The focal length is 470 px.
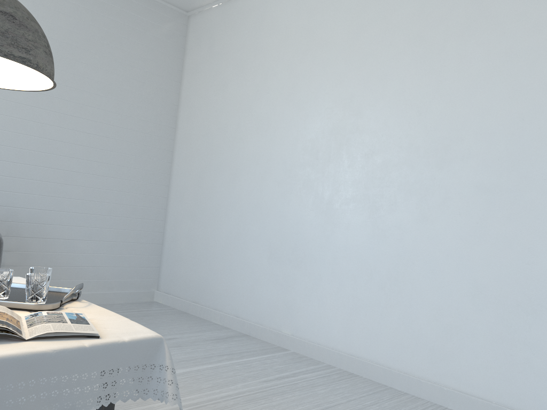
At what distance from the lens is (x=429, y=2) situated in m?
3.70

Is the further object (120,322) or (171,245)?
(171,245)

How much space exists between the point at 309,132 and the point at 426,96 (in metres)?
1.17

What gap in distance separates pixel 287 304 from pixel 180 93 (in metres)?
3.14

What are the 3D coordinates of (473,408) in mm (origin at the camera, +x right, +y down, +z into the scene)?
(1339, 1306, 3178)

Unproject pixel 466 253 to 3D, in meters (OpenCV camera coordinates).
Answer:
(1.36, 0.28, 3.33)

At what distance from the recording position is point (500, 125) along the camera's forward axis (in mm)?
3243

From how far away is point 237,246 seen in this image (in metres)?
5.00

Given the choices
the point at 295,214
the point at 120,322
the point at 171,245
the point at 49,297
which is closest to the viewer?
the point at 120,322

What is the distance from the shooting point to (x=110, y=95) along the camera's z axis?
539 centimetres

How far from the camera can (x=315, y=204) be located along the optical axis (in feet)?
14.2

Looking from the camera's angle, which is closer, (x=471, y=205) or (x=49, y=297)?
(x=49, y=297)

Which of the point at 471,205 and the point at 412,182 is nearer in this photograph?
the point at 471,205

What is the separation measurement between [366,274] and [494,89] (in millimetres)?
1669

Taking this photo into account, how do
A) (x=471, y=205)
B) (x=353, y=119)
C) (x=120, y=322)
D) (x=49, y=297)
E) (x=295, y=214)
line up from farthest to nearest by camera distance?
(x=295, y=214)
(x=353, y=119)
(x=471, y=205)
(x=49, y=297)
(x=120, y=322)

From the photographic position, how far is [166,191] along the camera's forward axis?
19.7ft

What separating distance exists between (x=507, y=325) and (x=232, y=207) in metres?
2.94

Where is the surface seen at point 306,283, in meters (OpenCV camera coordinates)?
(0.30, 0.63, 4.31)

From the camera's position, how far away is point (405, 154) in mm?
3728

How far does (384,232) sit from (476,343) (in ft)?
3.45

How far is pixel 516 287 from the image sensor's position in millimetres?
3081

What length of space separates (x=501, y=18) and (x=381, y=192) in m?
1.49

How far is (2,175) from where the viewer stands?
15.3 feet
